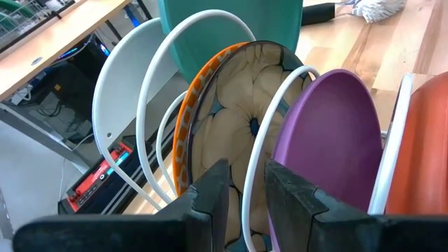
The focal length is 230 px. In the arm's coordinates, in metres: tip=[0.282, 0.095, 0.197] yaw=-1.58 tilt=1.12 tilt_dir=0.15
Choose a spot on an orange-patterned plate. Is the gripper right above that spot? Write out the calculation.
Orange-patterned plate: at (201, 80)
Where the gripper would land: below the image
Gap right in the image: about -0.033 m
Gap up in the image: about 0.089 m
Image right, in the arm's axes = (cos(yaw), sin(yaw)) = (cos(-1.58), sin(-1.58)) = (-0.009, -1.000)
Image up, in the arm's axes = (-sin(yaw), cos(yaw)) = (1.000, -0.009)
Move = gap right * image right + gap up * image up = -0.033 * (-0.009, -1.000) + 0.089 * (1.000, -0.009) = (0.089, 0.032) m
Goal = tip + move = (0.282, 0.095) + (0.089, 0.032) = (0.371, 0.127) m
Length of the move = sqrt(0.089^2 + 0.032^2) = 0.095 m
Lined up (within 0.02 m)? 0.095 >= 0.02, so no
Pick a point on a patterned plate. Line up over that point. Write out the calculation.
Patterned plate: at (253, 72)
Where the gripper would land: below the image
Gap right in the image: about 0.005 m
Gap up in the image: about 0.129 m
Image right, in the arm's axes = (cos(yaw), sin(yaw)) = (cos(-1.58), sin(-1.58)) = (-0.009, -1.000)
Image up, in the arm's axes = (-sin(yaw), cos(yaw)) = (1.000, -0.009)
Move = gap right * image right + gap up * image up = 0.005 * (-0.009, -1.000) + 0.129 * (1.000, -0.009) = (0.129, -0.006) m
Goal = tip + move = (0.282, 0.095) + (0.129, -0.006) = (0.411, 0.089) m
Length of the move = sqrt(0.129^2 + (-0.006)^2) = 0.129 m
Already lined up (within 0.02 m)? 0.129 >= 0.02, so no
